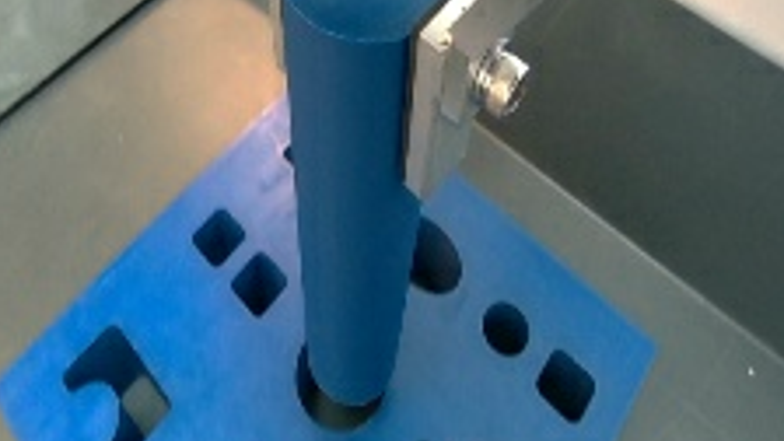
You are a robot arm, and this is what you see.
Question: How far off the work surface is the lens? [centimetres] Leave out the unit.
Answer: 29.0

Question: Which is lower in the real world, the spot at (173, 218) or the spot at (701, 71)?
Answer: spot at (173, 218)

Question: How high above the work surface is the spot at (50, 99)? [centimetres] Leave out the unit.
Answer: 0.0

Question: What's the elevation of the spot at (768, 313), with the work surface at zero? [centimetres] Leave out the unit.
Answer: 1.6

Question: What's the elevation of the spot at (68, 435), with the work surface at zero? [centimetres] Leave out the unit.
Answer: 5.0

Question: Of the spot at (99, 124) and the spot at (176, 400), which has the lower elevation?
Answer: spot at (99, 124)

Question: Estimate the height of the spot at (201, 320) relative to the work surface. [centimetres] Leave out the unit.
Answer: 5.0

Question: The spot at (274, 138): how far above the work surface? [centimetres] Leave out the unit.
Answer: 5.0

